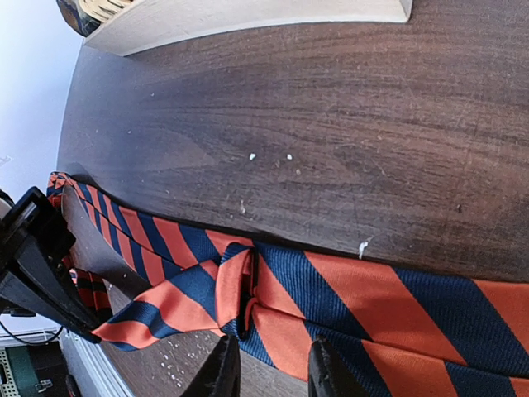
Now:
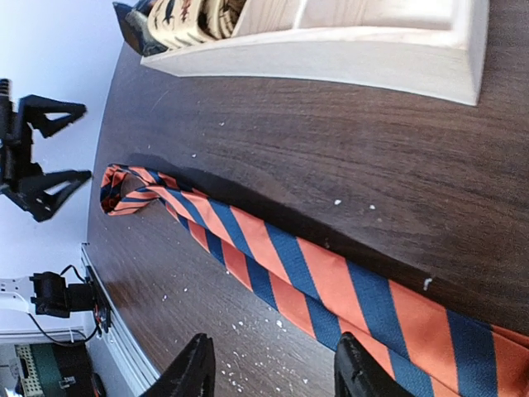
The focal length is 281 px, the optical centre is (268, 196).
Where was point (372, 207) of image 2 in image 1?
[289, 156]
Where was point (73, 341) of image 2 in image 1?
[48, 340]
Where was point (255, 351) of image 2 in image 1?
[186, 340]
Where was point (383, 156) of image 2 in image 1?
[300, 95]
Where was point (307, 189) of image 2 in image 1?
[222, 147]
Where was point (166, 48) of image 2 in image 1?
[99, 22]
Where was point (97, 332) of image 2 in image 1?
[64, 330]
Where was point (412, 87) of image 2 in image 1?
[329, 11]
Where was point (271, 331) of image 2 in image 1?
hidden
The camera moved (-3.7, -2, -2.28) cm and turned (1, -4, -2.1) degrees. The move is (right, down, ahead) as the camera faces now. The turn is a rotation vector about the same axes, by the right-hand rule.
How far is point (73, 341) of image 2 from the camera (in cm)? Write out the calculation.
Same point in image 1: (48, 340)
Lens distortion: too large to triangulate
Depth ≈ 63.4 cm
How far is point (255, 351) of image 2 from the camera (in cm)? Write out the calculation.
Same point in image 1: (186, 340)
Lens distortion: too large to triangulate
Depth ≈ 18.9 cm
